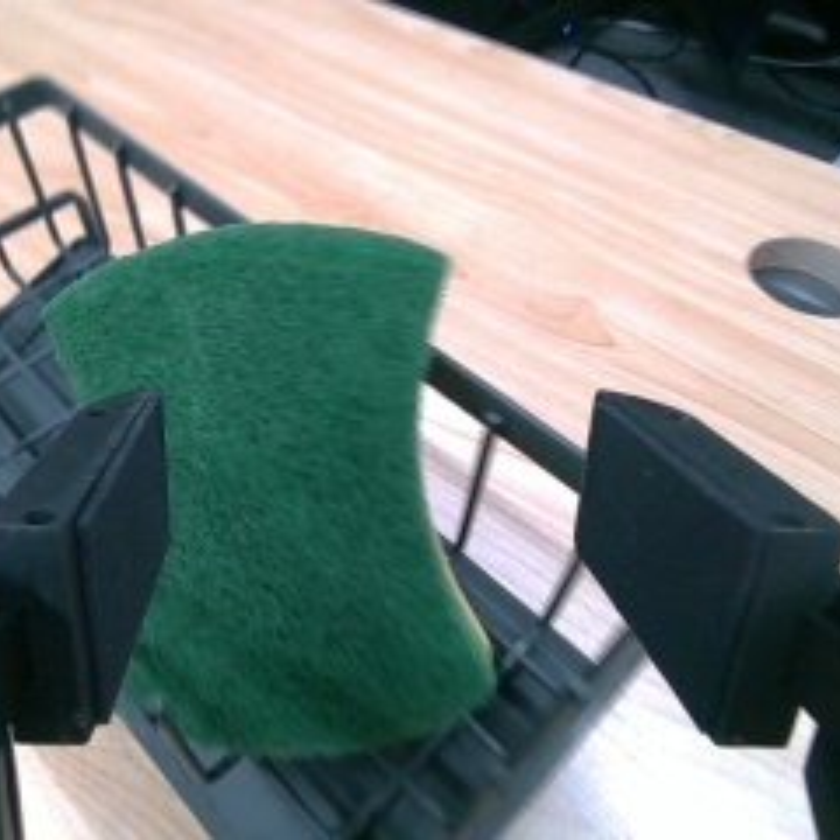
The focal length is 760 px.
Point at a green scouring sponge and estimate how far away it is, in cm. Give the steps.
Location: (292, 488)
Endpoints: (239, 224), (298, 756)
Apparent span = √((298 - 239)² + (756 - 224)²) = 535 px
Actual span ≈ 9.9 cm
Depth = focal length · actual span / apparent span = 760 · 9.9 / 535 = 14.1 cm
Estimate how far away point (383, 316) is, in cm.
13.5
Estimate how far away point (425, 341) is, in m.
0.136
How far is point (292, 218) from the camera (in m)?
0.351
